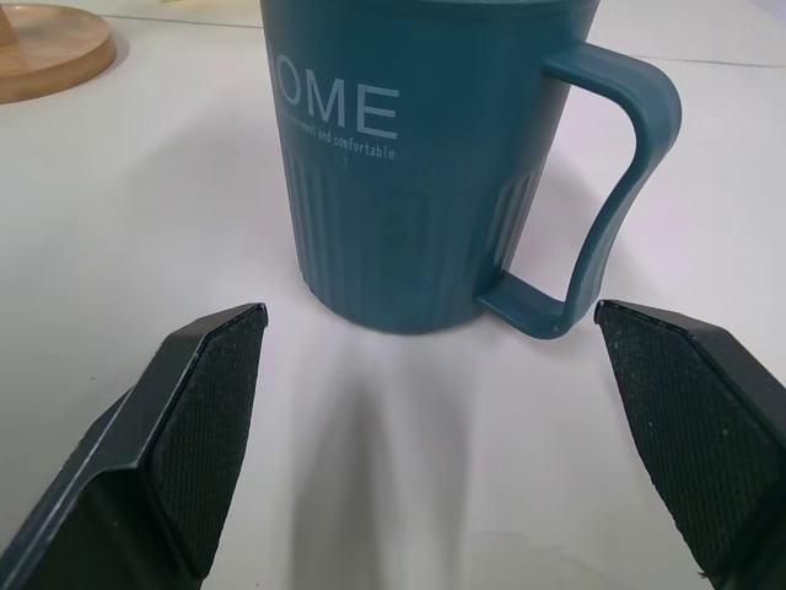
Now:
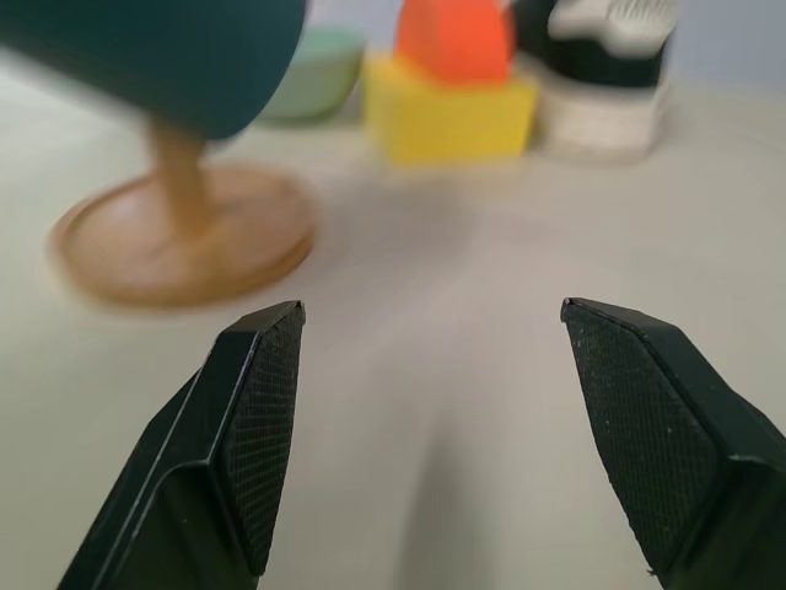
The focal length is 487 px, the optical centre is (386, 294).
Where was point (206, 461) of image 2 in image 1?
on the gripper
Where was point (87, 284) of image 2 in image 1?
out of view
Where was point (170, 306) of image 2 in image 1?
out of view
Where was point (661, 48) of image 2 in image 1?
out of view
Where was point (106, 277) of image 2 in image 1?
out of view
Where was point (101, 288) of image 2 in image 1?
out of view
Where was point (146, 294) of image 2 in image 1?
out of view
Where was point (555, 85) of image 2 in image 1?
out of view
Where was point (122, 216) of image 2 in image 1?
out of view
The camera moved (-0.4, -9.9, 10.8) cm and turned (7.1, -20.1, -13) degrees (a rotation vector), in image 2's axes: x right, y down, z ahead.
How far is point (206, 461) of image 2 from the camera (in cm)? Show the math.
Match in image 1: it moves with the camera, so can't triangulate
Depth ≈ 5.7 cm
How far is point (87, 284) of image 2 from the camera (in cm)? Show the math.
Match in image 1: out of view, so can't triangulate
Depth ≈ 22.4 cm
